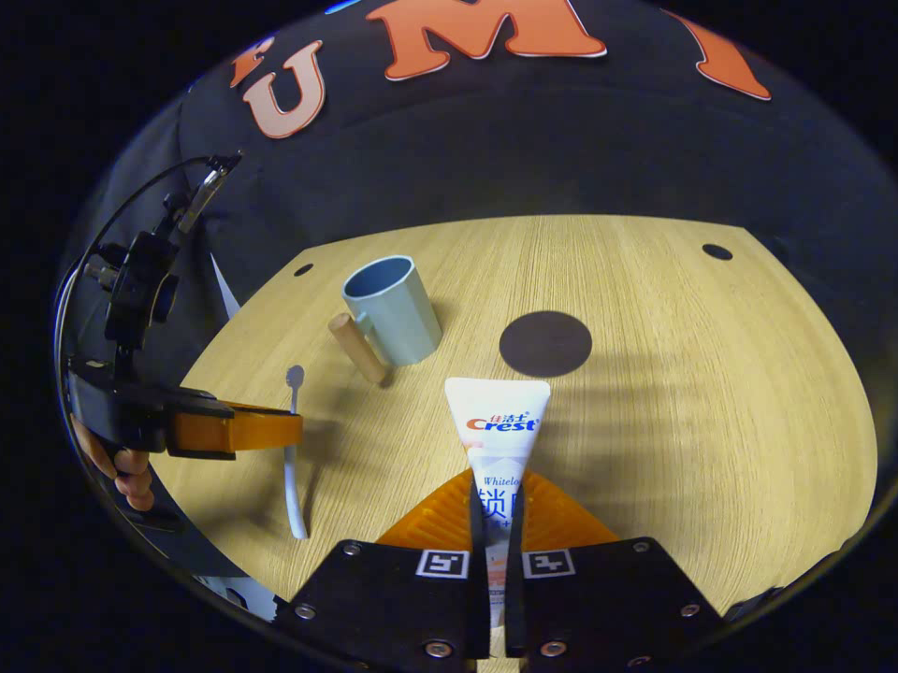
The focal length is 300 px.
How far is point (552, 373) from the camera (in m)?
0.255
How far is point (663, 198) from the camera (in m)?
0.426
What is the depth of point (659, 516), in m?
0.150
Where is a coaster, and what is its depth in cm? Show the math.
Pixel: (545, 344)
Edges: (499, 344), (592, 344)
Apparent size = 592 - 499 = 93 px
True size ≈ 9.0 cm
Depth = focal length * true size / apparent size = 300 * 9.0 / 93 = 29.0 cm
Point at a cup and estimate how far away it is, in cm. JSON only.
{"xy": [393, 310], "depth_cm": 24.6}
